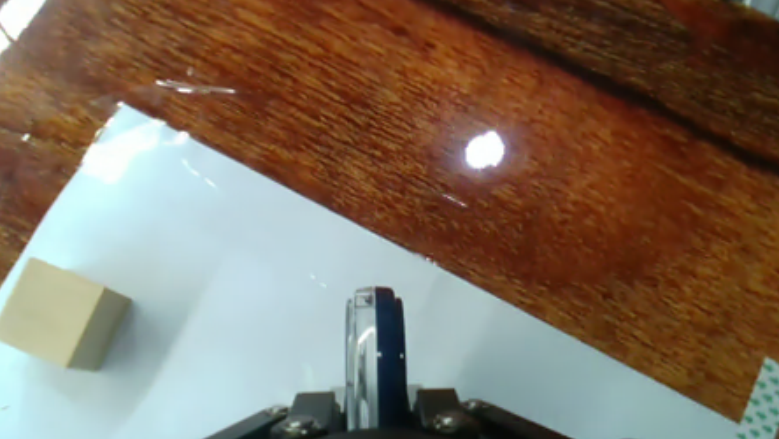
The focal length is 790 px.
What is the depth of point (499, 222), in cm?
31.5
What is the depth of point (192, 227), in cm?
31.4
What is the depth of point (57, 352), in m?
0.272
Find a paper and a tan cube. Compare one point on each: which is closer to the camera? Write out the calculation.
Paper: pixel (237, 262), depth ≈ 31.0 cm
Tan cube: pixel (62, 313), depth ≈ 27.5 cm
Depths: 27.5 < 31.0
Closer: tan cube
